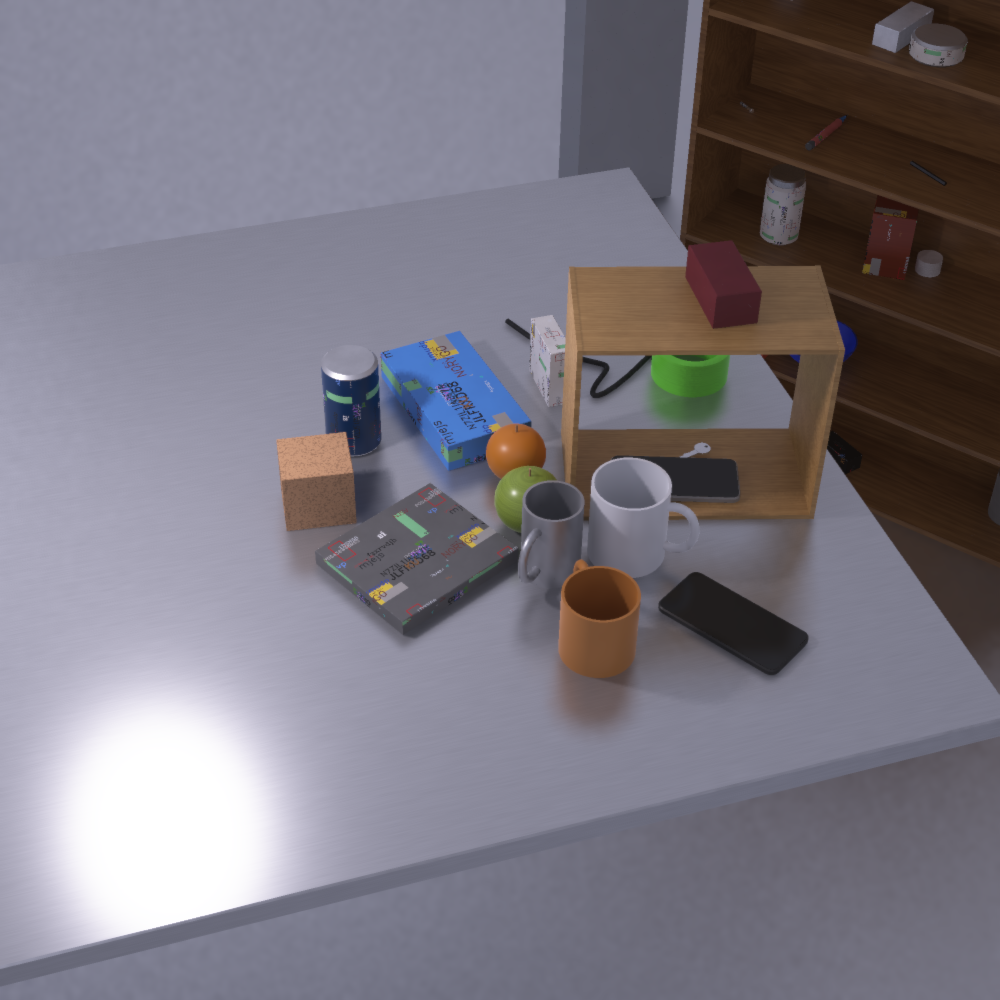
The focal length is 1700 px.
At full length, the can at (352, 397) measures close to 0.13 m.
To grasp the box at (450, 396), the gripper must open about 0.12 m.
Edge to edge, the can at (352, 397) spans 0.06 m.
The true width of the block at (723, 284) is 0.06 m.
